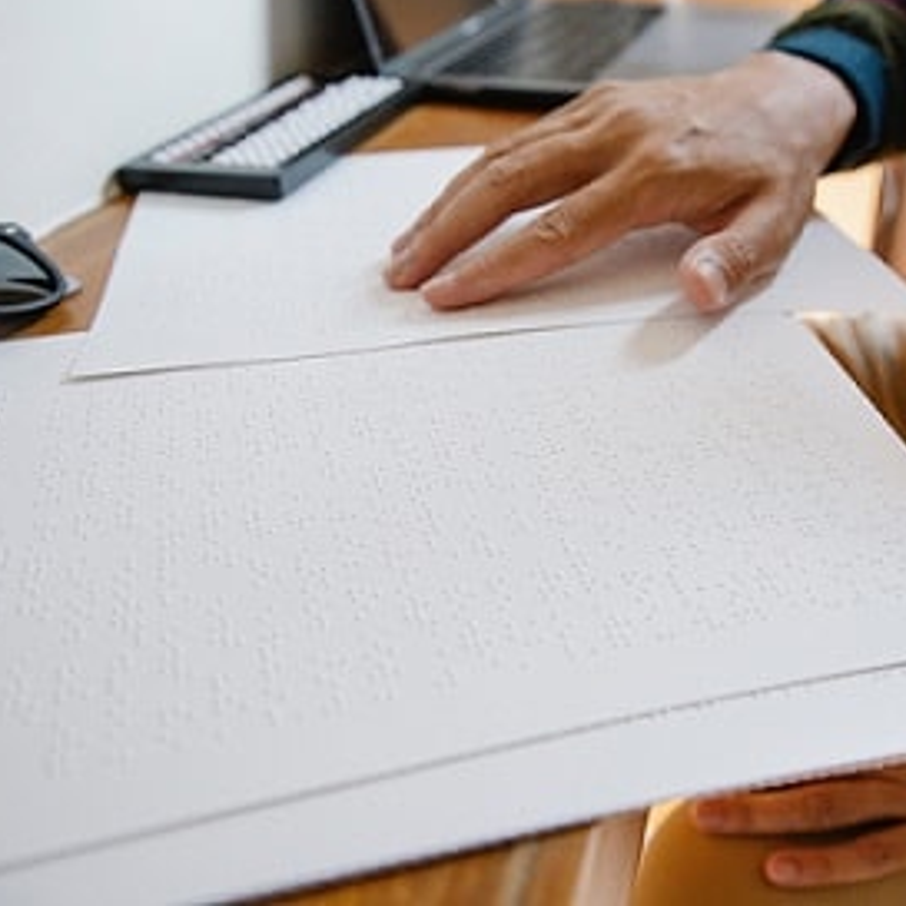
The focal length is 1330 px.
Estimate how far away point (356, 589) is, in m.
0.30
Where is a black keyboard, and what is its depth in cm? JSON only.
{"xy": [270, 137], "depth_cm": 55.3}
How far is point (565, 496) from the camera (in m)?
0.34
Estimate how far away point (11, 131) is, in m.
0.47
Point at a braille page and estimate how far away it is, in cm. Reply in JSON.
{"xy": [350, 297], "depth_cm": 43.4}
